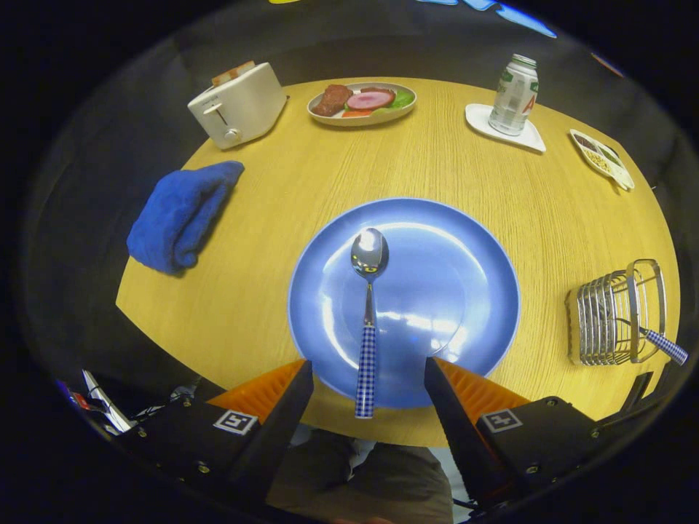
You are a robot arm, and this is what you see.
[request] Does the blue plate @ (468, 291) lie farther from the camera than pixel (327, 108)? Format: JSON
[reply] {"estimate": false}
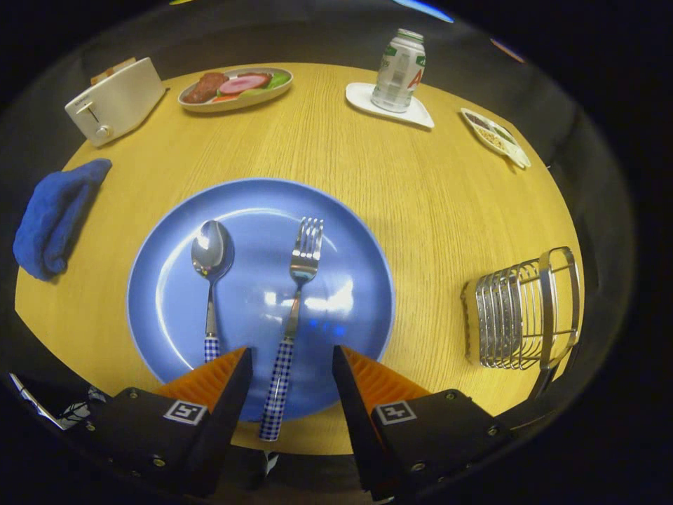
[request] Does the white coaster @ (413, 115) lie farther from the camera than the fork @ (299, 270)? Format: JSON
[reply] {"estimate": true}
